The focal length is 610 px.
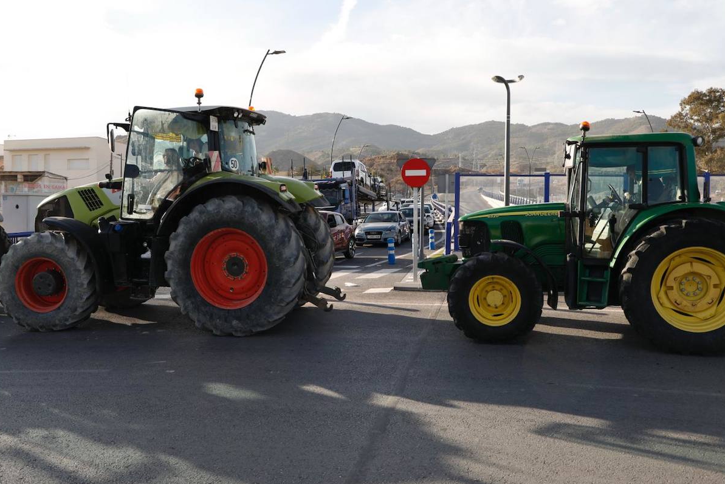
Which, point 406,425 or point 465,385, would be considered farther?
point 465,385

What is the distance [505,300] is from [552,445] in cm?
282

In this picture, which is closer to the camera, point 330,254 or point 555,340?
point 555,340

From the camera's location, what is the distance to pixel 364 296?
1072 cm

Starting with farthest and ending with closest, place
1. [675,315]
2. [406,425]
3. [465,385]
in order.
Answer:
[675,315] > [465,385] > [406,425]

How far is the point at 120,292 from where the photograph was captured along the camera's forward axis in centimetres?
883

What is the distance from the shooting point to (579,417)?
15.1ft

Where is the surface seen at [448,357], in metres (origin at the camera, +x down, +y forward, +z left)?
(1.20, 6.31, -0.90)

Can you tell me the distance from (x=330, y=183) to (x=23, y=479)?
25.5m

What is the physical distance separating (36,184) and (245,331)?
3694 centimetres

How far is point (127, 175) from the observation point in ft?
25.2

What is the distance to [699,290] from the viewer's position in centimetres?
636

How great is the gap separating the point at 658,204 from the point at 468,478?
14.6ft

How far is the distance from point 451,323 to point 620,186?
2.74 m

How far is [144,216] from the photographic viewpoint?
7802 millimetres

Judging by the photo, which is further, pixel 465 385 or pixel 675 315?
pixel 675 315

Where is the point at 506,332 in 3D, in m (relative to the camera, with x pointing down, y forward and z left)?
(1.00, 6.70, -1.59)

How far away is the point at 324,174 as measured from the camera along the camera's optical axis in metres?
64.2

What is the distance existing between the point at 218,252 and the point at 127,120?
2189 millimetres

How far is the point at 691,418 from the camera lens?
4.54 metres

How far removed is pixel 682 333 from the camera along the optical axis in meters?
6.29

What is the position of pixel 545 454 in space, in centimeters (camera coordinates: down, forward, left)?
(138, 395, -119)

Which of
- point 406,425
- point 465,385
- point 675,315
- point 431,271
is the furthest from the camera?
point 431,271
